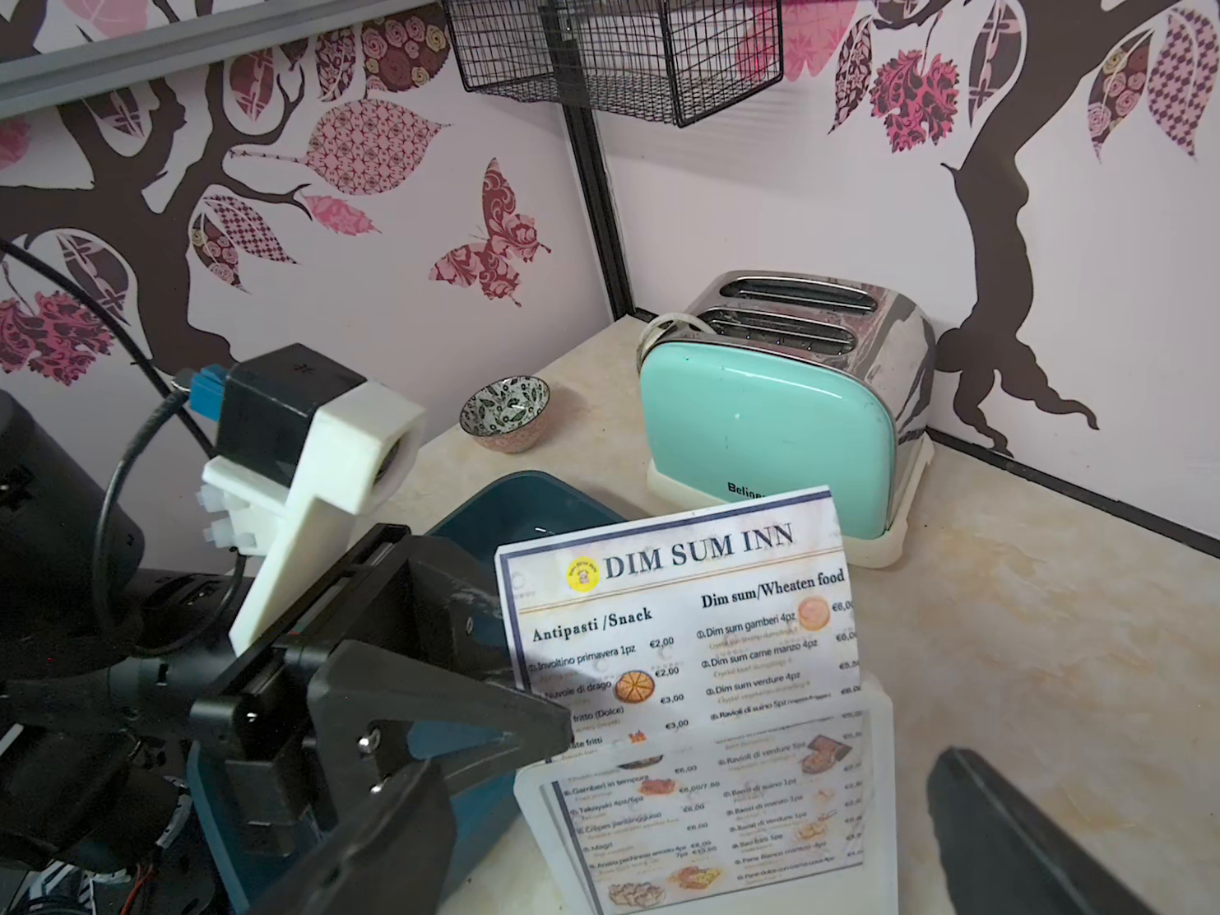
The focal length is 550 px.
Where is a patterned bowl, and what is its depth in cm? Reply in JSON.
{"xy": [489, 409], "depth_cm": 74.8}
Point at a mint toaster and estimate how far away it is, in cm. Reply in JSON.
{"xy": [785, 378], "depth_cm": 44.6}
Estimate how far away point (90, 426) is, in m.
0.586
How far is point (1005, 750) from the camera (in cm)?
40.5
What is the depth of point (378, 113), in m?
0.660
